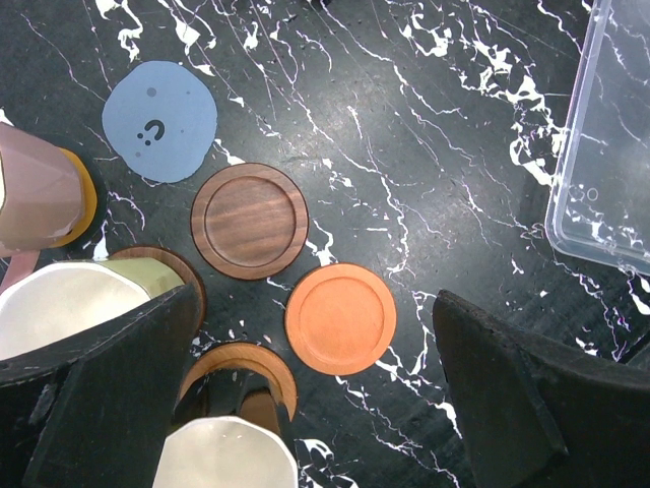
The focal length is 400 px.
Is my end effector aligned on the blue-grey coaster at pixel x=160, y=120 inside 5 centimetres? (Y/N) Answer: N
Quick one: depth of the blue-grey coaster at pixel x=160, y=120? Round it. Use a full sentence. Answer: In camera coordinates, the blue-grey coaster at pixel x=160, y=120 has a depth of 30 centimetres.
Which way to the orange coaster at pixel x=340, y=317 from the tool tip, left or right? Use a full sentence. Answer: With the gripper as reference, the orange coaster at pixel x=340, y=317 sits to the right.
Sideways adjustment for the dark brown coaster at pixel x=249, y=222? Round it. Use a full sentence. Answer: The off-center distance of the dark brown coaster at pixel x=249, y=222 from the gripper centerline is 5 centimetres to the left.
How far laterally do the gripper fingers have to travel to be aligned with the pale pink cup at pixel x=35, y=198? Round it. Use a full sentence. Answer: In the left-right direction, the pale pink cup at pixel x=35, y=198 is displaced from the claw by 15 centimetres to the left.
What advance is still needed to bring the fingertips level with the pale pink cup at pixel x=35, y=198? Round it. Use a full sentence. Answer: Measured along the approach axis, the fingertips are short of the pale pink cup at pixel x=35, y=198 by 7 centimetres.
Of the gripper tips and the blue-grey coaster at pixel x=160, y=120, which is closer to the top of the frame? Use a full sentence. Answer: The blue-grey coaster at pixel x=160, y=120 is nearer the top of the frame than the gripper tips.
